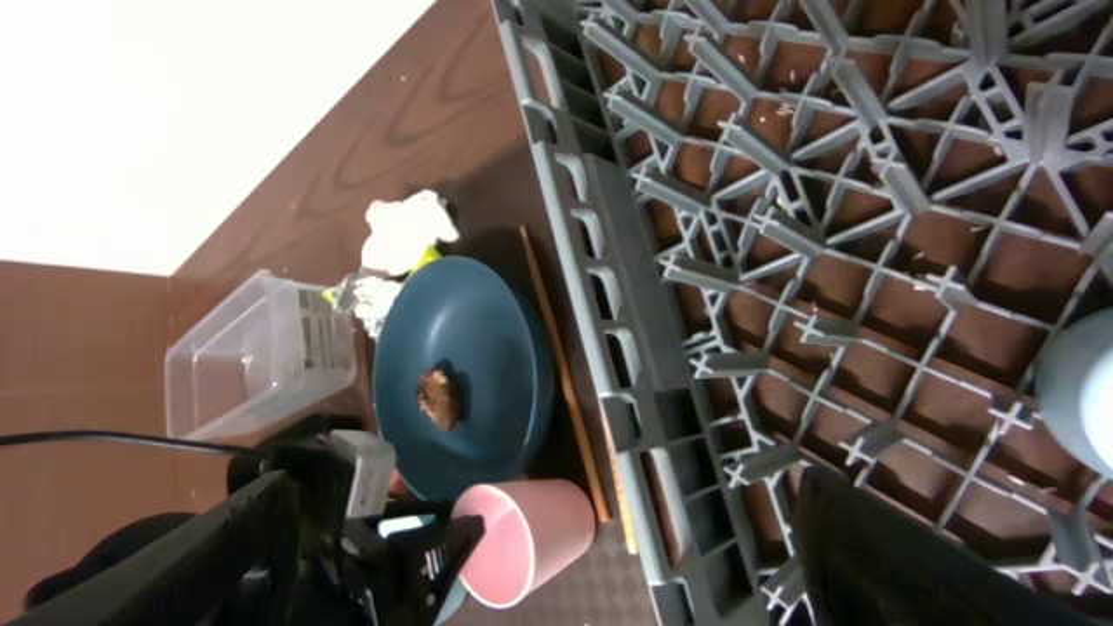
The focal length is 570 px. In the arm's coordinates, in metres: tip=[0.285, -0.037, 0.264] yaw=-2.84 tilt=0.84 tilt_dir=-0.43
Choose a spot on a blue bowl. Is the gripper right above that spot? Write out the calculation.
Blue bowl: pixel (461, 327)
Going straight down, the gripper lands at: (868, 413)
Offset right in the image ≈ -0.328 m
Offset up in the image ≈ 0.057 m
Image right, in the arm's axes = (cos(yaw), sin(yaw)) = (cos(-2.84), sin(-2.84)) = (-0.955, -0.297)
Image up, in the arm's axes = (-sin(yaw), cos(yaw)) = (0.297, -0.955)
Move = offset right × image right + offset up × image up = -0.328 × (-0.955, -0.297) + 0.057 × (0.297, -0.955) = (0.330, 0.043) m
Goal = tip + move = (0.285, -0.037) + (0.330, 0.043) = (0.615, 0.006) m
Distance to move = √(0.330² + 0.043²) = 0.333 m
Lined up (within 0.02 m)? 0.333 ≥ 0.02, so no
